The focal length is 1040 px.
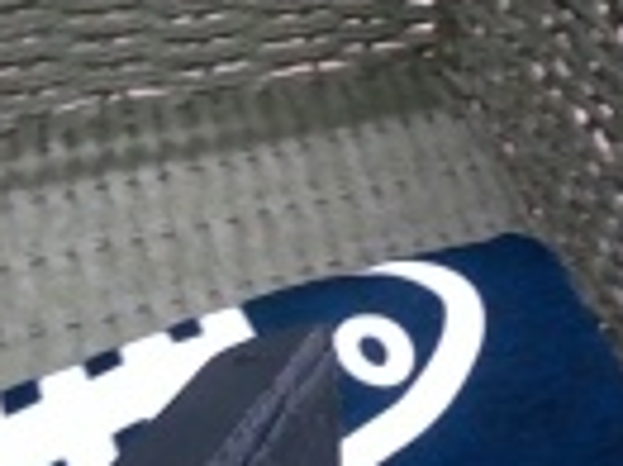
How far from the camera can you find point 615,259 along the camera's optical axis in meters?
0.292

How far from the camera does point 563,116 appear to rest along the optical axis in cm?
30.4

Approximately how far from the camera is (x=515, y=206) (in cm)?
35.6

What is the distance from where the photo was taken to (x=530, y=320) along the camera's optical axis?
27.0 centimetres

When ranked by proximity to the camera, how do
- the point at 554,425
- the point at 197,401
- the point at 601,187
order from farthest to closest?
1. the point at 601,187
2. the point at 554,425
3. the point at 197,401

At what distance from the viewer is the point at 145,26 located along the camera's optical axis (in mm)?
373

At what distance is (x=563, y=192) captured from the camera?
319 millimetres

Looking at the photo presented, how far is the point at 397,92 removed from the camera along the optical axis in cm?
39.8

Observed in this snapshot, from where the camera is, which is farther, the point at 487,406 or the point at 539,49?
the point at 539,49

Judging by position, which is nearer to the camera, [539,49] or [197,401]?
[197,401]

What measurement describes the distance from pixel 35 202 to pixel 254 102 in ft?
0.270

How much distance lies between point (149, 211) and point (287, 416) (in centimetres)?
27.8

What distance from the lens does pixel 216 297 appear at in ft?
1.107

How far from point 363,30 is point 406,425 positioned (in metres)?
0.188

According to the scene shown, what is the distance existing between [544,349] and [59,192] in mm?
178

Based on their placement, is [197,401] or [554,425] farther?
[554,425]

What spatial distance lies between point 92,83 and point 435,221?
125mm

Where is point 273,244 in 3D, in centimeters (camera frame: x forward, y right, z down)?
(35.1, -1.1, 0.4)

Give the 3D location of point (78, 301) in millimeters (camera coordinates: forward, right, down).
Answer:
(338, -67, 22)

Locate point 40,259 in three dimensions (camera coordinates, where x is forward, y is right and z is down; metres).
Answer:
(0.350, -0.080, 0.009)

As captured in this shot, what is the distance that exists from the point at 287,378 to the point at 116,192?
283mm

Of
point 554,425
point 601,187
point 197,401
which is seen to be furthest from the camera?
point 601,187

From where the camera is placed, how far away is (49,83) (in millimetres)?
381
